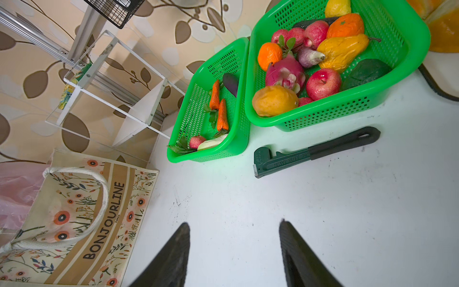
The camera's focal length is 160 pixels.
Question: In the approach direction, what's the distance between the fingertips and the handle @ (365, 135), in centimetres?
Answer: Roughly 17.3 cm.

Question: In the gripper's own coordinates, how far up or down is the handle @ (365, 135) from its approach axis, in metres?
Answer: 0.025 m down.

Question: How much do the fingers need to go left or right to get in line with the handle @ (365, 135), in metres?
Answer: 0.215 m to the right.

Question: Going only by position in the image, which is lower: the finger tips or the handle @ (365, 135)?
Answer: The finger tips.

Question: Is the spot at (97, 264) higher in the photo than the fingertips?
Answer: No.

